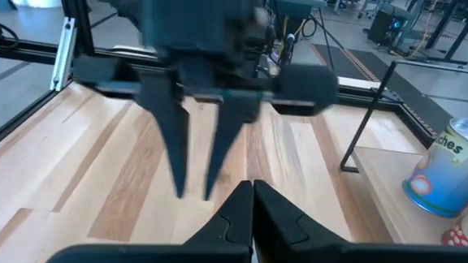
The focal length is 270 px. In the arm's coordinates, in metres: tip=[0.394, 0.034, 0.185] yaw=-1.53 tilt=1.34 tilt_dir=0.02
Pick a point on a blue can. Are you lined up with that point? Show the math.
Blue can: pixel (444, 185)
Spot straight below the gripper: below the image
Gap right in the image ~ 0.256 m
Gap up in the image ~ 0.149 m
Image right, in the arm's axes = (cos(yaw), sin(yaw)) = (cos(-1.53), sin(-1.53)) = (0.041, -0.999)
Image up, in the arm's axes = (-sin(yaw), cos(yaw)) = (0.999, 0.041)
Move = gap right * image right + gap up * image up = 0.256 * (0.041, -0.999) + 0.149 * (0.999, 0.041) = (0.159, -0.250) m
Target = tip + move = (0.394, 0.034) + (0.159, -0.250) = (0.553, -0.216) m
Distance to move = sqrt(0.159**2 + (-0.250)**2) = 0.296 m
Lined up (within 0.02 m)? 0.296 >= 0.02, so no
